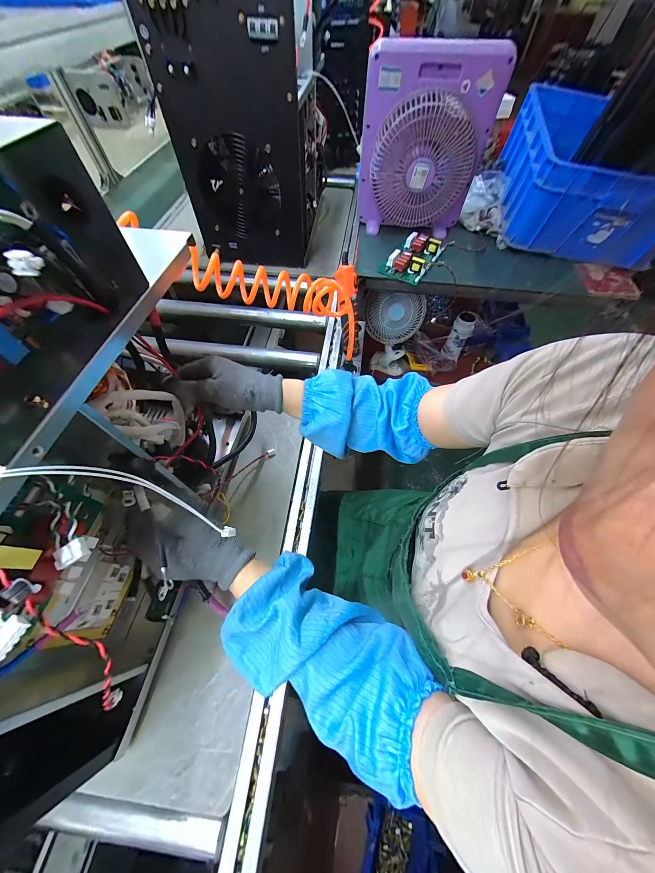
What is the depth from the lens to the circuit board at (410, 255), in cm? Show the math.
Opposite edges: (380, 271), (448, 244)
Actual size parallel to the image plane ≈ 21.0 cm
Apparent size = √((448 − 380)² + (271 − 244)²) = 73 px
Focal length ≈ 280 px
Depth = focal length × actual size ÷ apparent size = 280 × 21.0 ÷ 73 = 80.5 cm
